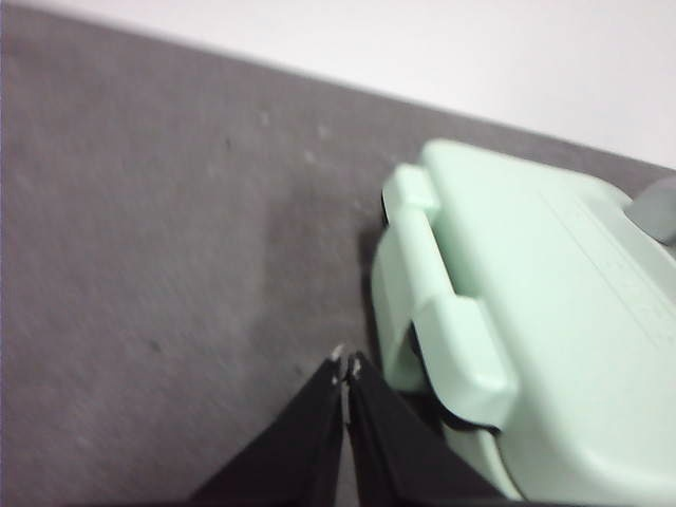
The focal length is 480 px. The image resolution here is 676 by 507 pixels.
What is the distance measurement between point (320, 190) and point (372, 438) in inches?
13.47

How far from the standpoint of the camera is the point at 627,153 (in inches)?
31.63

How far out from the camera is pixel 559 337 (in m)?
0.192

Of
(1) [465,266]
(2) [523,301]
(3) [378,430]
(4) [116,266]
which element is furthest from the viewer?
(4) [116,266]

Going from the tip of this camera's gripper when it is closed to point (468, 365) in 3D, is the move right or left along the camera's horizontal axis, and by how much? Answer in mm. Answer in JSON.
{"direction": "right", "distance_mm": 45}

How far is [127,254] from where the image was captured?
0.285 m

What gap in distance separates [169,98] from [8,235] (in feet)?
0.789

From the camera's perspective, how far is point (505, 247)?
24.0 cm

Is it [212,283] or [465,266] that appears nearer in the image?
[465,266]

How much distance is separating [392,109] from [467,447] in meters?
0.524

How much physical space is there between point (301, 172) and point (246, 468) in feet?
1.218

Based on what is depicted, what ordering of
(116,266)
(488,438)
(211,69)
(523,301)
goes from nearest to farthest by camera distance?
1. (488,438)
2. (523,301)
3. (116,266)
4. (211,69)

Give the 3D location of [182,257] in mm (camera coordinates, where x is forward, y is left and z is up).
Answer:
(298, 101, -2)

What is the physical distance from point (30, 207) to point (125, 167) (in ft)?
0.254

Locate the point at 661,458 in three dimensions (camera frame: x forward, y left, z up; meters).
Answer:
(0.157, -0.103, -0.067)

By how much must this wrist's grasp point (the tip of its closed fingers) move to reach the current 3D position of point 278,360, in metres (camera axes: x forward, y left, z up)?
(0.134, 0.037, -0.028)

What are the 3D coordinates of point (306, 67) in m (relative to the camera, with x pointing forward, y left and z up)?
(0.667, 0.054, 0.260)

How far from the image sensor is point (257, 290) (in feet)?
0.964

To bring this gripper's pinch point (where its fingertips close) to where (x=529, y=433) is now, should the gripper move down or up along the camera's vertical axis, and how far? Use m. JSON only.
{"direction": "down", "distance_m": 0.032}

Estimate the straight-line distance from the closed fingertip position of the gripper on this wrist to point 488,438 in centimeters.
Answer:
9.0

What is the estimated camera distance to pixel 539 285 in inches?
8.63

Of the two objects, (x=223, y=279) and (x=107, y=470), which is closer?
(x=107, y=470)

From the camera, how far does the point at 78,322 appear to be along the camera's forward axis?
0.239 meters

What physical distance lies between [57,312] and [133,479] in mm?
98

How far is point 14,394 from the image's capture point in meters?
0.202

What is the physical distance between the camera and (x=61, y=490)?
7.08 inches

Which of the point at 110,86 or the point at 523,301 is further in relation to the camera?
the point at 110,86
